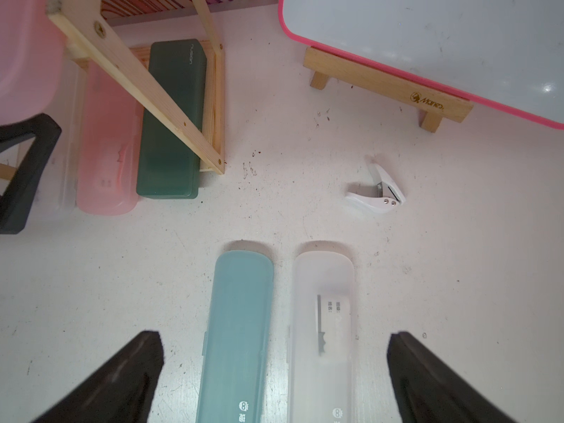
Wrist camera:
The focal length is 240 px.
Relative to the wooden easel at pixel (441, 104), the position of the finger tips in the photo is lower.
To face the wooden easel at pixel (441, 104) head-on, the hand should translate 17.8 cm to the right and 6.9 cm up.
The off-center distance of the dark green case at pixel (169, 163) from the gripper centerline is 13.8 cm to the left.
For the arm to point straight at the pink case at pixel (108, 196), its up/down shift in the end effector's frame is 3.2 cm down.
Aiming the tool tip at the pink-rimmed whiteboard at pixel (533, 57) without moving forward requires 23.9 cm to the right and 10.9 cm up.
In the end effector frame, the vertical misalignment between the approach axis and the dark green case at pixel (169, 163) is 0.6 cm up.
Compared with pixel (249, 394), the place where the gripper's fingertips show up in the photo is higher.
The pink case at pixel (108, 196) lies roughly 31.1 cm from the fingertips.
